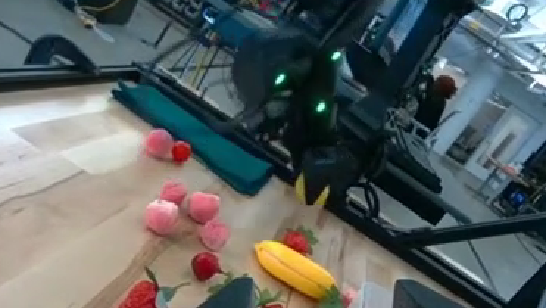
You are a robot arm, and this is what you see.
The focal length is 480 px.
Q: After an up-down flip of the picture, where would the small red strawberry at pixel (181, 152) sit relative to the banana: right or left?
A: Left
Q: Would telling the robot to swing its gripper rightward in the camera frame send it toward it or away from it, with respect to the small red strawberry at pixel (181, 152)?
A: Away from it
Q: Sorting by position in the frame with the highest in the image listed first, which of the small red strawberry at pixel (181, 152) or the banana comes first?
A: The small red strawberry
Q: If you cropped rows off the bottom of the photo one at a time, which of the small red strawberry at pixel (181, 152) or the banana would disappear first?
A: The banana
